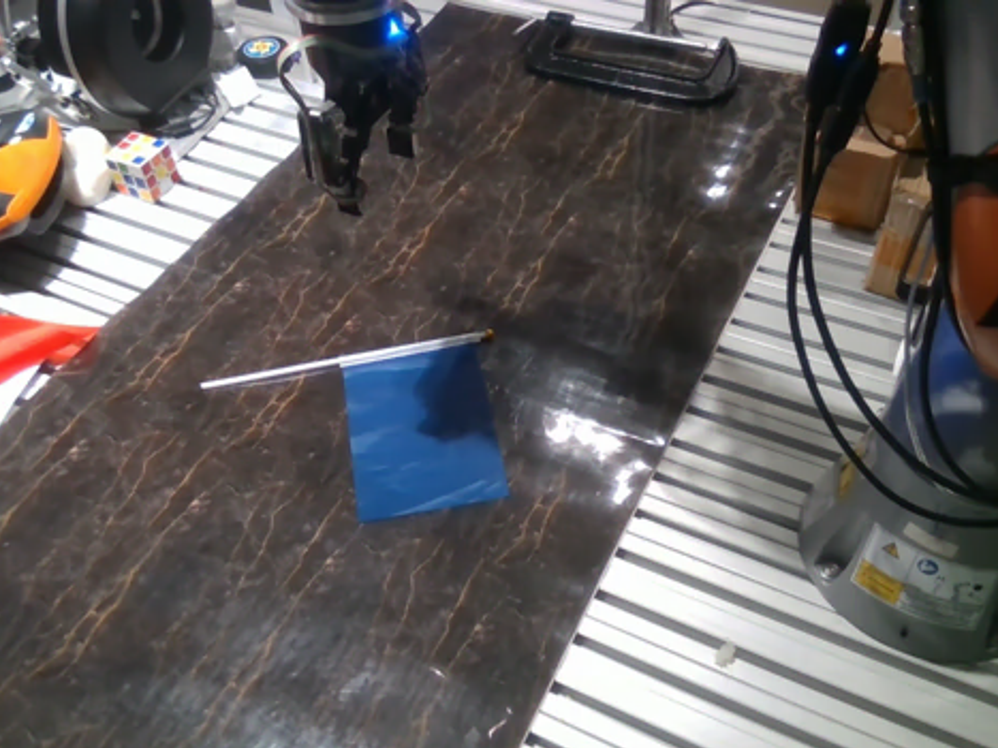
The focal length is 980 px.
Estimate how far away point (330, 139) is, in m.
0.720
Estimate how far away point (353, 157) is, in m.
0.757
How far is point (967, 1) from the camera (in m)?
0.460
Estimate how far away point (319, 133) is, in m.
0.715
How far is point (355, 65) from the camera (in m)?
0.704
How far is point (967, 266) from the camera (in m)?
0.499
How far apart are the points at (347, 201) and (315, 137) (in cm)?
7.0
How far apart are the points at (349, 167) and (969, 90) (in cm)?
44.5
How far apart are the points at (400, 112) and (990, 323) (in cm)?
50.3
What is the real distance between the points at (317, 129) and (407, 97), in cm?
10.6
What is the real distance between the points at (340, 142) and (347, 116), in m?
0.024
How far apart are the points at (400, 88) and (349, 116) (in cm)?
6.2
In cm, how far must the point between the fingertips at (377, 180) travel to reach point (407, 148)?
4.3
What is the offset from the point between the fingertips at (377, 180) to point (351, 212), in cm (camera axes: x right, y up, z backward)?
-1.7, -3.2, 3.2
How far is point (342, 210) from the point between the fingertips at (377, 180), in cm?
5.5
